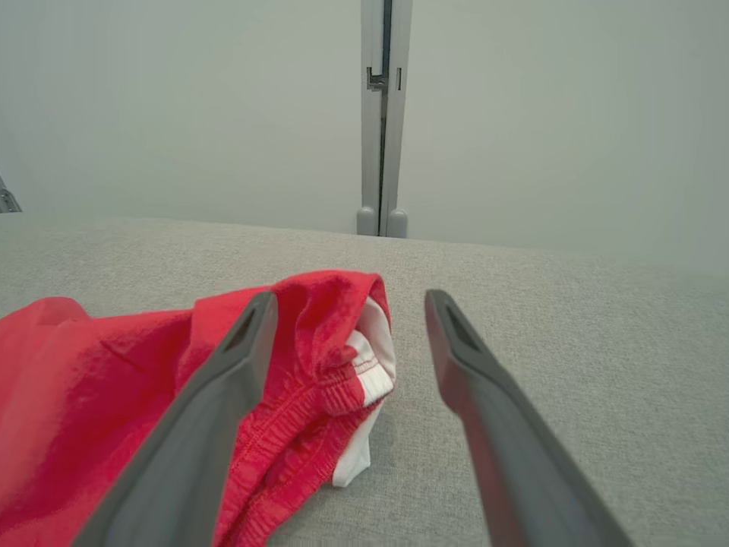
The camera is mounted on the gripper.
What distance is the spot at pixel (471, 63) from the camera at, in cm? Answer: The distance from the camera to the spot at pixel (471, 63) is 62.1 cm.
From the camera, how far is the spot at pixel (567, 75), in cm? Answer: The camera sees the spot at pixel (567, 75) at a depth of 61.2 cm.
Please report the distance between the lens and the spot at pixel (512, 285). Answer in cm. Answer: The spot at pixel (512, 285) appears at a camera distance of 36.6 cm.
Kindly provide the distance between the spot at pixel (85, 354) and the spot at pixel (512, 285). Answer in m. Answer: Between the spot at pixel (85, 354) and the spot at pixel (512, 285), the distance is 0.339 m.
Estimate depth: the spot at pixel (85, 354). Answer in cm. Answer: The spot at pixel (85, 354) sits 16.7 cm from the camera.
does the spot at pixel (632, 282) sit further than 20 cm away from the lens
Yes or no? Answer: yes
